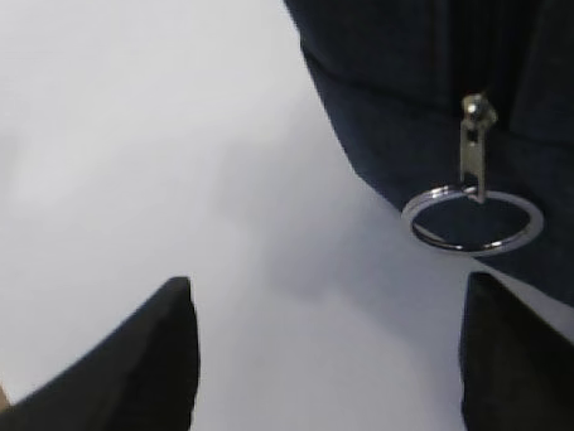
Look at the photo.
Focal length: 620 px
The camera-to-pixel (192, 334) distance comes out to 11 cm.
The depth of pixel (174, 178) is 27 cm.
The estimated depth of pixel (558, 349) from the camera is 9 cm.
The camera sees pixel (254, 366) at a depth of 22 cm.
